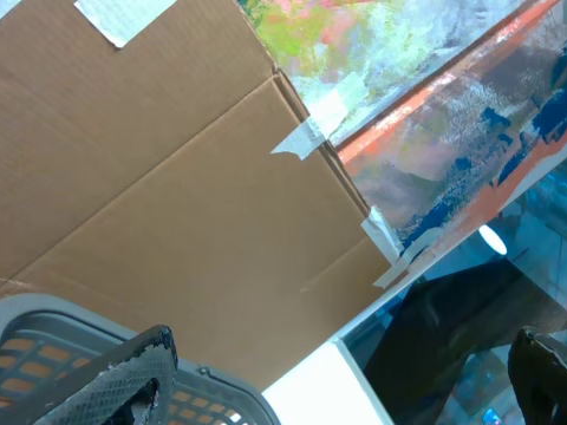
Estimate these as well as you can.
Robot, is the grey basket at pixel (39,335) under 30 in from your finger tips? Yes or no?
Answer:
yes
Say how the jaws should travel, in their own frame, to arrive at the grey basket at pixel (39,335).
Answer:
left by 11.2 in, down by 7.5 in and forward by 7.9 in
